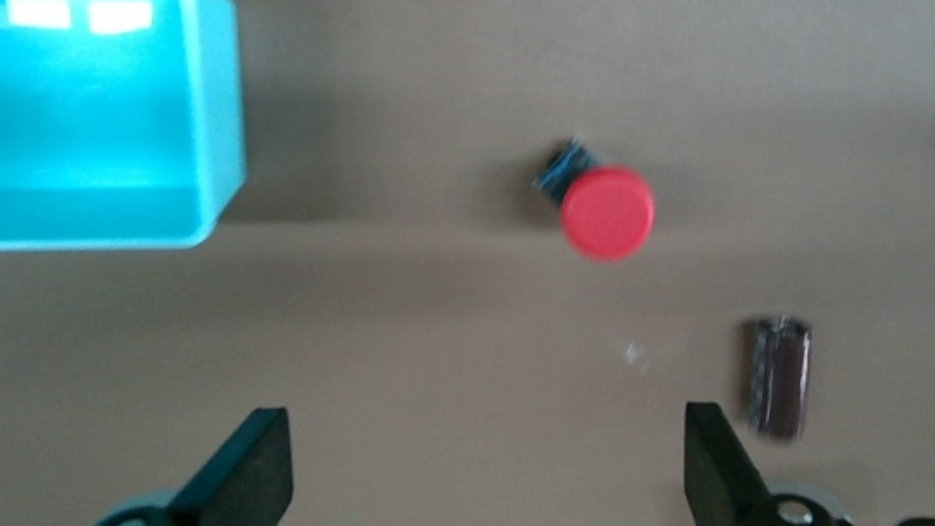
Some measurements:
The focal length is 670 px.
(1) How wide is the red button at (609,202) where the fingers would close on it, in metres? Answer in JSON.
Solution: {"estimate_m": 0.037}
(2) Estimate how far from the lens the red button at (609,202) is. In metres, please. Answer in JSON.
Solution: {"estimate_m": 0.267}
